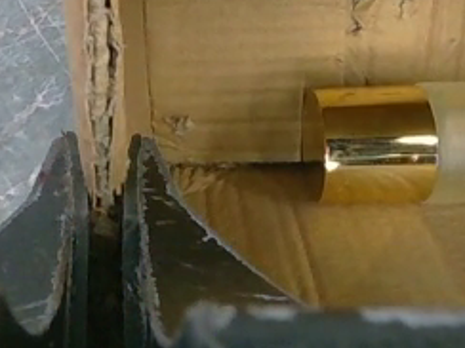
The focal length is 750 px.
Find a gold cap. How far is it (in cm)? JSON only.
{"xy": [370, 137], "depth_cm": 25.4}
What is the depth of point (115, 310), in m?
0.107
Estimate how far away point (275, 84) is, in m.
0.281
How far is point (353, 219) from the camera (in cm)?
25.8
